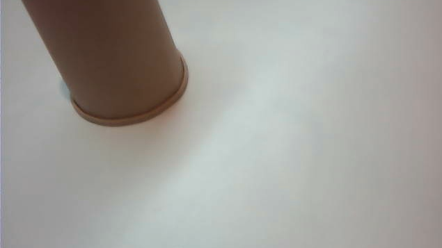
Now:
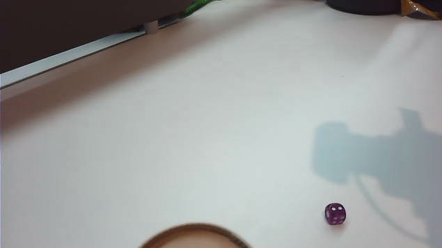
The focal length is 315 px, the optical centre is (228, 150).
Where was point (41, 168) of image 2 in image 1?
out of view
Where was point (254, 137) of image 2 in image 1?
out of view
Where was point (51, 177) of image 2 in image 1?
out of view
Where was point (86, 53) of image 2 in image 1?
out of view
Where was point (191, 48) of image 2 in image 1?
out of view
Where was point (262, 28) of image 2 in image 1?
out of view
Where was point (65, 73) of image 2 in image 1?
out of view
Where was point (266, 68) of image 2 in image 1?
out of view
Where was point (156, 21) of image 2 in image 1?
out of view
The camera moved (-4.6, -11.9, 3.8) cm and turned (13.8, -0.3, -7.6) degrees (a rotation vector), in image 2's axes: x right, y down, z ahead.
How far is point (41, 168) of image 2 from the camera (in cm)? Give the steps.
In image 1: out of view, so can't triangulate
Estimated depth ≈ 28.7 cm
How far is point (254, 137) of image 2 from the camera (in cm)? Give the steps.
In image 1: out of view, so can't triangulate
Estimated depth ≈ 31.8 cm
